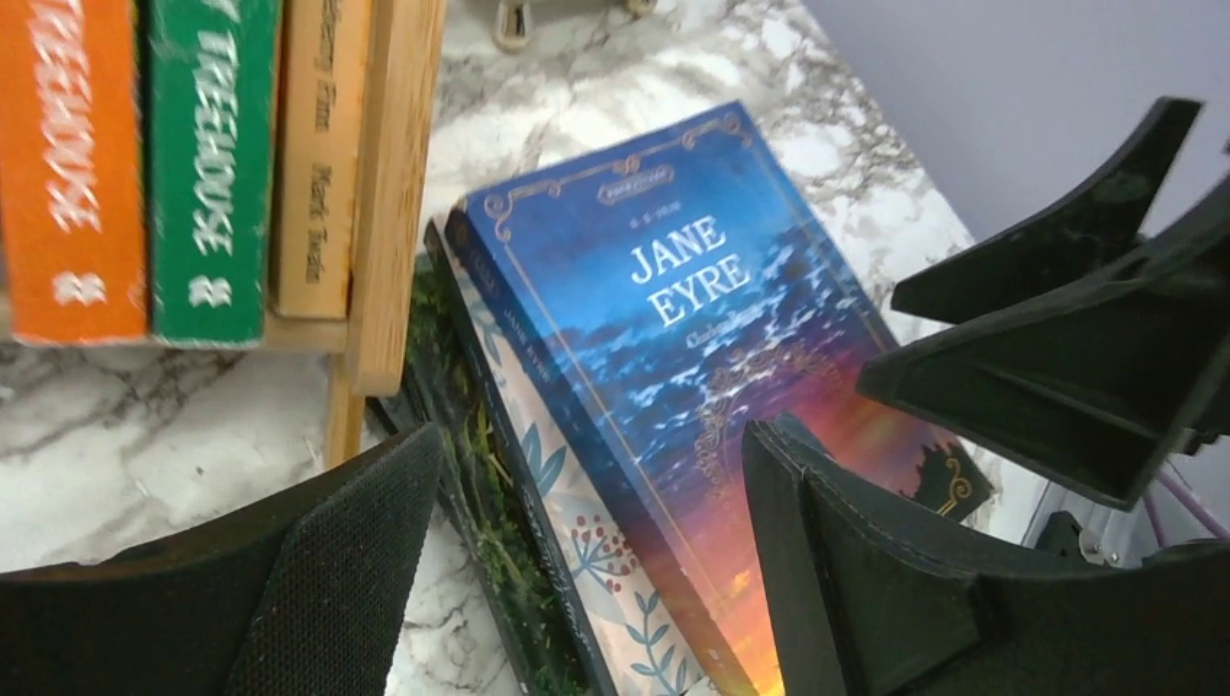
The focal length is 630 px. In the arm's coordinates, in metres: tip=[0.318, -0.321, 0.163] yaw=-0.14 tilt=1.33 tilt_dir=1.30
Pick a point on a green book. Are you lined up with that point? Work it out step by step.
Green book: pixel (211, 51)
Spot straight below the gripper: (450, 519)
Gap right in the picture ≈ -0.093 m
Gap up in the picture ≈ 0.066 m
Picture right, in the arm's axes = (cos(yaw), sin(yaw)) = (cos(-0.14), sin(-0.14)) = (0.990, -0.140)
Picture up, in the arm's axes = (-sin(yaw), cos(yaw)) = (0.140, 0.990)
Move = gap right · picture right + gap up · picture up = -0.093 · (0.990, -0.140) + 0.066 · (0.140, 0.990) = (-0.083, 0.078) m
Goal = tip + move = (0.318, -0.321) + (-0.083, 0.078) = (0.235, -0.243) m
Length of the move = √((-0.083)² + 0.078²) = 0.114 m
Lined up (within 0.02 m)? 0.114 ≥ 0.02, so no
